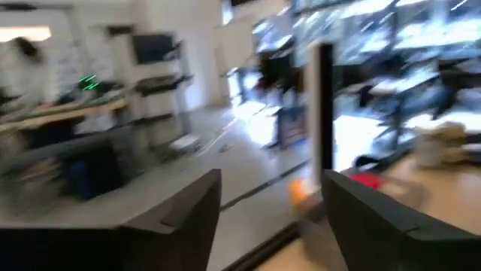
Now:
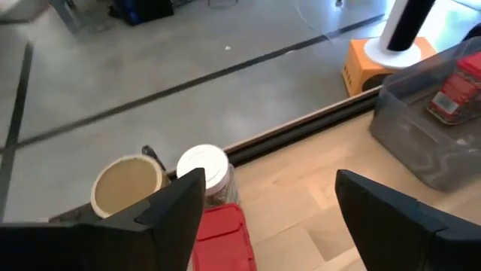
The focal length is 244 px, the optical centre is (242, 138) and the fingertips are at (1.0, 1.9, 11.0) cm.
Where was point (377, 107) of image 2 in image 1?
[300, 234]
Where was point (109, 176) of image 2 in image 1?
out of view
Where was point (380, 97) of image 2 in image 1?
[299, 227]
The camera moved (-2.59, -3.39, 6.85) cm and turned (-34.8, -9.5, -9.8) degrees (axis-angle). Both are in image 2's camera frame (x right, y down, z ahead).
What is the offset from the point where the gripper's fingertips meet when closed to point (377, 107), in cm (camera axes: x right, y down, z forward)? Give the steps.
Match in image 1: (300, 234)
Lens distortion: small
Without the rotation = (300, 234) rotated by (34.8, 9.5, 9.8) degrees = (337, 94)
Disparity in x = 337 − 377 = -40 px
Pixels from centre = 337 − 242 = 95 px
Depth = (focal length × move right − pixels from centre × move ahead) / disparity = (244 × (-2.59) − 95 × 6.85) / (-40) = (-631.96 − 650.75) / (-40) = -1282.71 / (-40) = 32.1 cm
Right of the camera = (x − centre x) × depth / focal length = (377 − 242) × 32.1 / 244 = 17.8 cm
Down from the camera = (y − centre y) × depth / focal length = (107 − 138) × 32.1 / 244 = -4.1 cm
Offset = (right, down, depth) − fingertips = (17.8, -4.1, 32.1) − (1.0, 1.9, 11.0) = (16.8, -6.0, 21.1) cm
Would closing now pinch that exact spot? no
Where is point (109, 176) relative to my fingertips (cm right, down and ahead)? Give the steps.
Match in image 1: out of view, so can't triangulate
Estimated depth ≈ 20.9 cm
Right of the camera = (x − centre x) × depth / focal length = (109 − 242) × 20.9 / 244 = -11.4 cm
Down from the camera = (y − centre y) × depth / focal length = (176 − 138) × 20.9 / 244 = 3.3 cm
Offset = (right, down, depth) − fingertips = (-11.4, 3.3, 20.9) − (1.0, 1.9, 11.0) = (-12.4, 1.4, 9.9) cm
Would closing now pinch that exact spot? no
